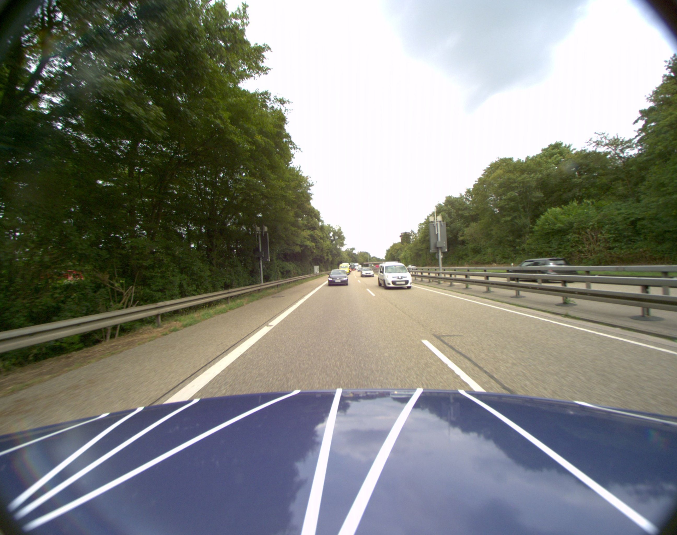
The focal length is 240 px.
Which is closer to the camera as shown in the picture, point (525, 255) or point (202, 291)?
point (202, 291)

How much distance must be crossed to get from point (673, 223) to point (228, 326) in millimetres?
29034

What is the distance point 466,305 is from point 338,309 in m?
5.18

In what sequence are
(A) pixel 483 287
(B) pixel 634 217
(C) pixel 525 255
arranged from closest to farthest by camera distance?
(A) pixel 483 287 → (B) pixel 634 217 → (C) pixel 525 255

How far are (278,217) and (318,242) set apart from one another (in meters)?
23.8

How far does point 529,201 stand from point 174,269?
40706mm

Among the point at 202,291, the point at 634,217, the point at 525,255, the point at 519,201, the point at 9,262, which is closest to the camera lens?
the point at 9,262

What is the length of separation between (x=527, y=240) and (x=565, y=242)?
749cm

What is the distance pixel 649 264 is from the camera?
742 inches

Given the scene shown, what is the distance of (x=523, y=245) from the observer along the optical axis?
1331 inches

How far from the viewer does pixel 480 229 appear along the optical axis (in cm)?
4497

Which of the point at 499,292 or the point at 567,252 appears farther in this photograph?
the point at 567,252

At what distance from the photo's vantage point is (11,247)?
516 centimetres

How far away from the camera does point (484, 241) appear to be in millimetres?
43540

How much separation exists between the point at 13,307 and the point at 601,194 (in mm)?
47100

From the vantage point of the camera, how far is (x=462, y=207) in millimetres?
50638

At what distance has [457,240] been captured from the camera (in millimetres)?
53622

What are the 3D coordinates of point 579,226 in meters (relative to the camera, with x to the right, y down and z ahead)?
(23.99, -4.35, 23.76)

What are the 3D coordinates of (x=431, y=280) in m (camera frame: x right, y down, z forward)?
(7.00, 0.83, 18.14)

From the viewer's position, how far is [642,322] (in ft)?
18.7

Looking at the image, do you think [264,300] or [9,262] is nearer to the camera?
[9,262]

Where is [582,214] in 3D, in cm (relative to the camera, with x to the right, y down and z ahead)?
(2441, -555, 2396)

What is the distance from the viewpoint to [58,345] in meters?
4.31
